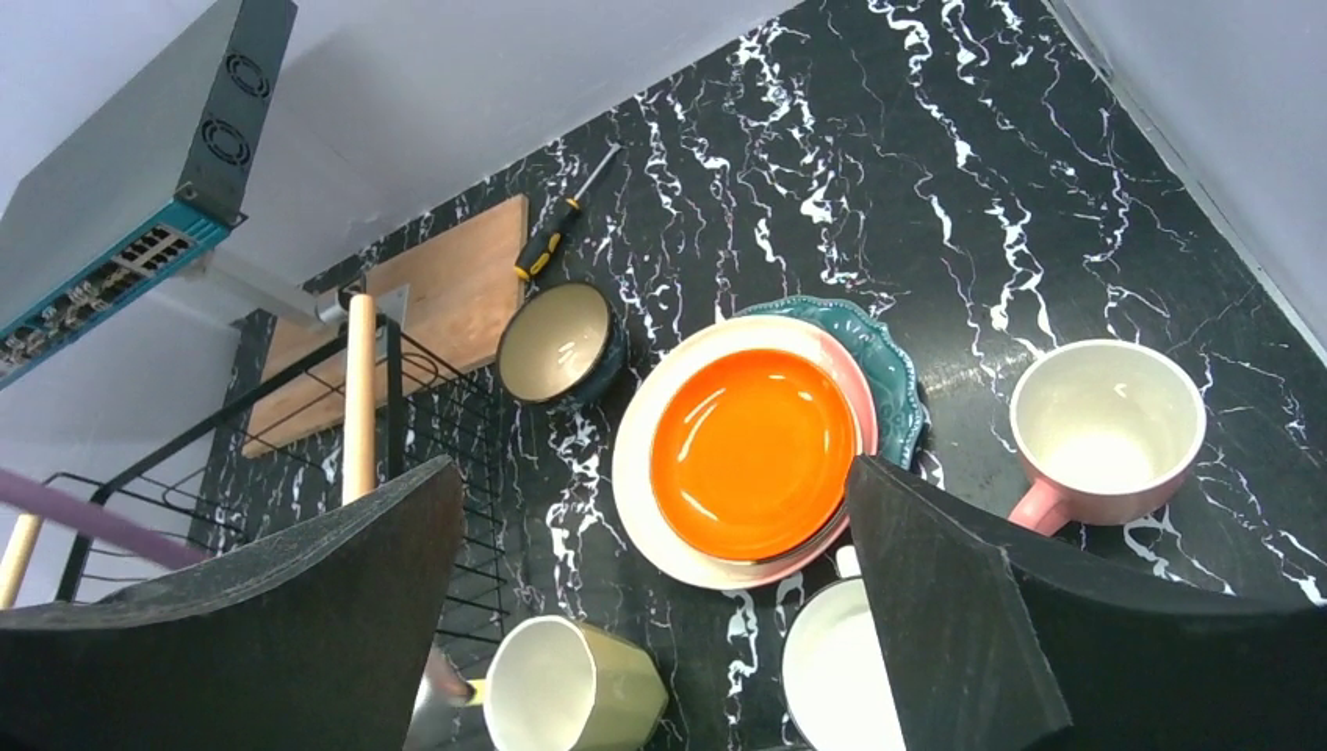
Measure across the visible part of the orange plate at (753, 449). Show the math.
Physical size ≈ 14.8 cm
Opposite edges: (723, 557), (780, 352)
Size in the image = √((780 − 723)² + (557 − 352)²) = 213 px
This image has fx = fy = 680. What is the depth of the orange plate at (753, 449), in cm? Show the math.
Depth = focal length × physical size / size in the image = 680 × 14.8 / 213 = 47.2 cm
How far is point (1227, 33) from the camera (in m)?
0.39
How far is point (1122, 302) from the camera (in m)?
0.45
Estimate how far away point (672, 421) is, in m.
0.51
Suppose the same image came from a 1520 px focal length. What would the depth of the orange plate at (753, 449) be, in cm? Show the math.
Depth = focal length × physical size / size in the image = 1520 × 14.8 / 213 = 105.6 cm
